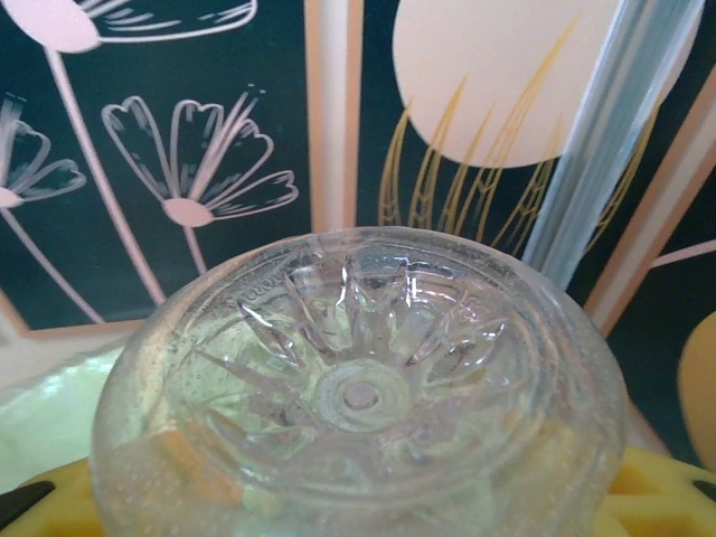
Prompt: How far back from the lens is pixel <576, 281>? Give it in centimeters. Answer in JSON.
Response: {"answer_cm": 49.7}

Prompt: How far back from the lens is pixel <453, 222>? Give it in centimeters. Answer in JSON.
Response: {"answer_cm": 47.4}

Prompt: How far back from the lens is pixel <693, 405>? Give it in centimeters. Answer in JSON.
Response: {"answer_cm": 36.8}

